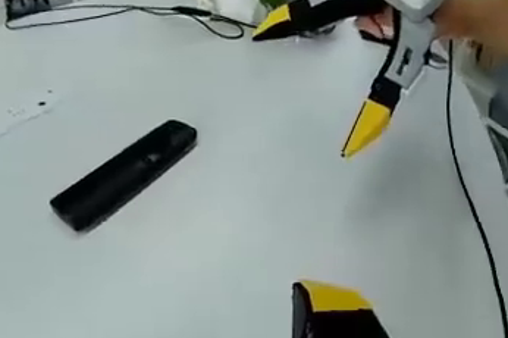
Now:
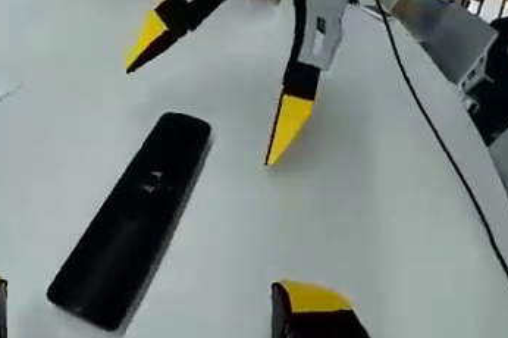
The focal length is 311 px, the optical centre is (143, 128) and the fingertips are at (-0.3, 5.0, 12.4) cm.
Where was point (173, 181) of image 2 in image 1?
[158, 159]
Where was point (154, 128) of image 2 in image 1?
[155, 129]
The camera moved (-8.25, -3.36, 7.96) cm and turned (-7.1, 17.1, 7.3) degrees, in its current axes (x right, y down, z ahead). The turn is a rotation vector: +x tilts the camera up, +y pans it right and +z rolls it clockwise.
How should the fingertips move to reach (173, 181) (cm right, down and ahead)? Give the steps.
In image 1: (158, 159)
Lens distortion: small
Corrected for the turn = (158, 159) rotated by (7.1, -17.1, -7.3) degrees = (65, 124)
Parallax in x = 65 − 173 = -108 px
Pixels from centre = 65 − 143 = -78 px
Depth = (focal length × move right − pixels from centre × move ahead) / parallax = (311 × (-8.25) − (-78) × 7.96) / (-108) = (-2565.75 − (-620.88)) / (-108) = -1944.87 / (-108) = 18.0 cm
Right of the camera = (x − centre x) × depth / focal length = (173 − 143) × 18.0 / 311 = 1.7 cm
Down from the camera = (y − centre y) × depth / focal length = (181 − 128) × 18.0 / 311 = 3.1 cm
Offset = (right, down, depth) − fingertips = (1.7, 3.1, 18.0) − (-0.3, 5.0, 12.4) = (2.0, -1.9, 5.6) cm
Between the fingers? no
